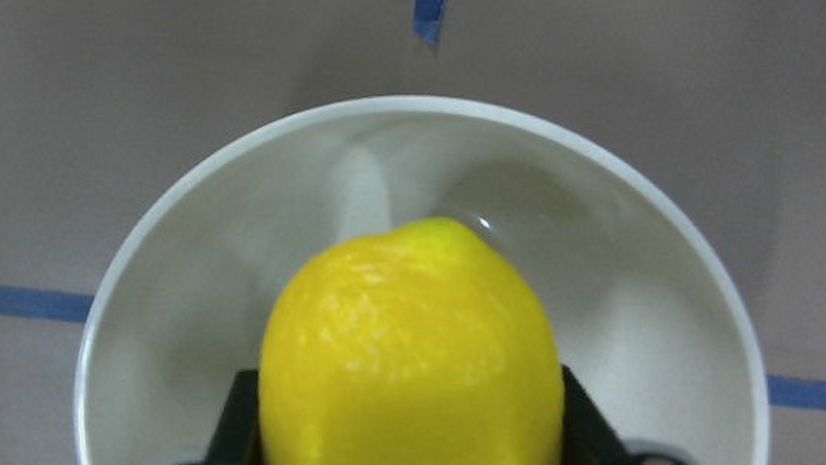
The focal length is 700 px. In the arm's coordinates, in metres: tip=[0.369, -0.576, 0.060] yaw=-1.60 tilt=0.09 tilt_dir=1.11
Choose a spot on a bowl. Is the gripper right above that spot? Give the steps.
Bowl: at (640, 300)
Where the gripper would land: (400, 402)
Error right in the picture: about 0.066 m
Error up in the picture: about 0.014 m
Picture right, in the arm's axes = (cos(yaw), sin(yaw)) = (cos(-1.60), sin(-1.60)) = (-0.029, -1.000)
Picture up, in the arm's axes = (-sin(yaw), cos(yaw)) = (1.000, -0.029)
Move = error right * picture right + error up * picture up = 0.066 * (-0.029, -1.000) + 0.014 * (1.000, -0.029) = (0.012, -0.066) m
New position = tip + move = (0.369, -0.576) + (0.012, -0.066) = (0.381, -0.642) m
Length of the move = sqrt(0.012^2 + (-0.066)^2) = 0.067 m
Lined up (within 0.02 m)? 0.067 >= 0.02, so no
